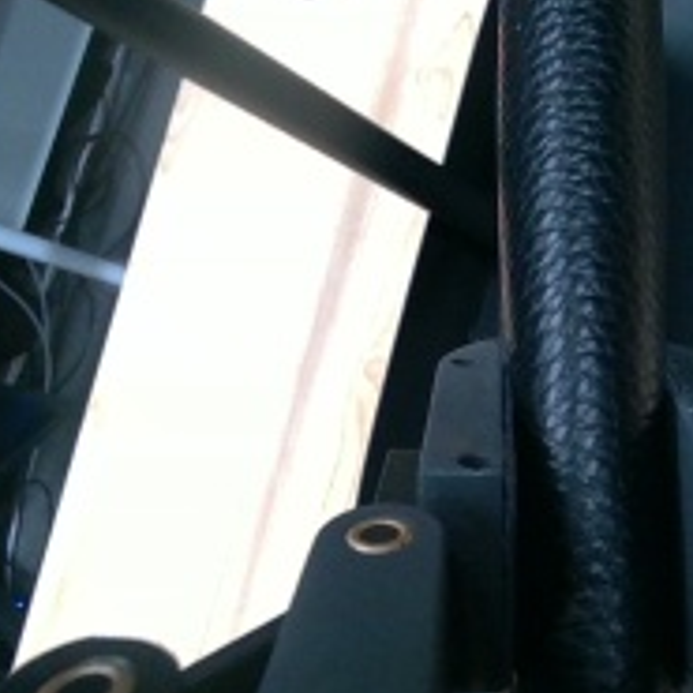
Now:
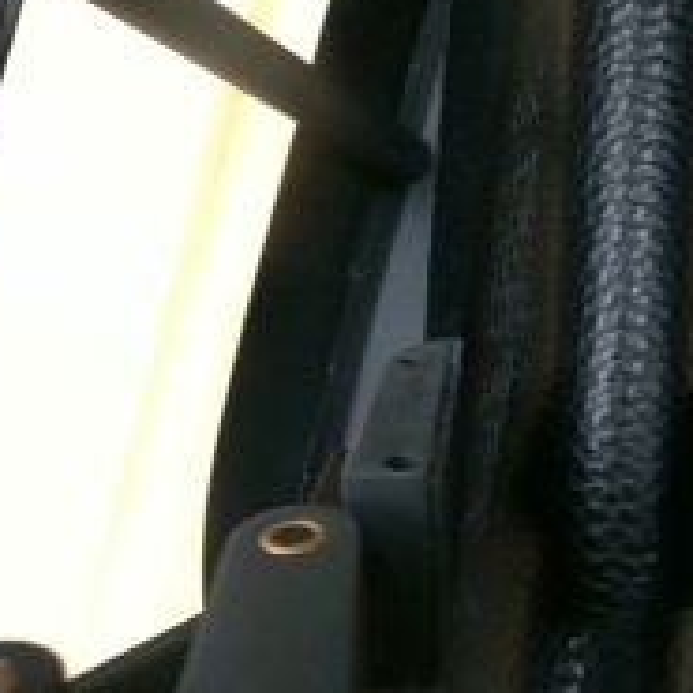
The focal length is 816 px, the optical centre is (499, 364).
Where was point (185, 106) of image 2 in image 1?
[317, 191]
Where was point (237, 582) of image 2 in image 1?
on the gripper
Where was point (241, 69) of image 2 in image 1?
[388, 175]
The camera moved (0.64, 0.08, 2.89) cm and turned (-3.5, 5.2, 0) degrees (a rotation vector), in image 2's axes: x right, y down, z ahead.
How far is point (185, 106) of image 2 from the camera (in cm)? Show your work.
In image 1: (317, 191)
Lens distortion: small
Corrected for the turn = (317, 191) rotated by (3.5, -5.2, 0) degrees = (234, 133)
Disparity in x = 234 - 185 = 49 px
Pixels from centre = 234 - 499 = -265 px
Depth = (focal length × move right - pixels from centre × move ahead) / disparity = (816 × 0.64 - (-265) × 2.89) / 49 = (522.24 - (-765.85)) / 49 = 1288.09 / 49 = 26.3 cm
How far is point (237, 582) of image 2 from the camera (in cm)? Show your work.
In image 1: it moves with the camera, so can't triangulate
Depth ≈ 6.6 cm
